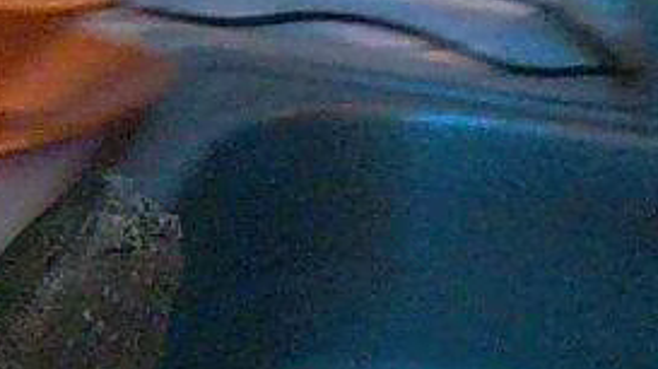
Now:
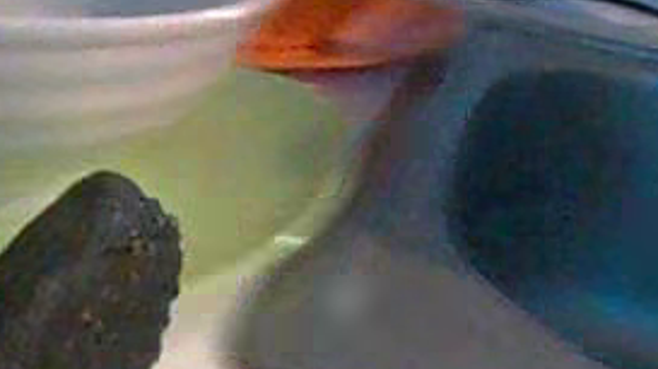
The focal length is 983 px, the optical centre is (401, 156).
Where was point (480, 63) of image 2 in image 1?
[196, 119]
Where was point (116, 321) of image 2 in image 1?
on the gripper
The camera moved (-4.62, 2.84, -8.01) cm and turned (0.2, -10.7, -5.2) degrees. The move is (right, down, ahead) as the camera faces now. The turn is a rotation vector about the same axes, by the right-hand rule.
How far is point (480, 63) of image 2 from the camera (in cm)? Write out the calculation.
In image 1: (196, 119)
Lens distortion: small
Without the rotation = (196, 119) rotated by (-0.2, 10.7, 5.2) degrees = (386, 113)
Disparity in x = 386 - 480 = -94 px
Pixels from centre = 386 - 401 = -15 px
Depth = (focal length · move right - pixels from centre · move ahead) / disparity = (983 · (-4.62) - (-15) · (-8.01)) / (-94) = (-4541.46 - 120.15) / (-94) = -4661.61 / (-94) = 49.6 cm
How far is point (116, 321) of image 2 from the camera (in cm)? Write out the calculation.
In image 1: it moves with the camera, so can't triangulate
Depth ≈ 8.6 cm
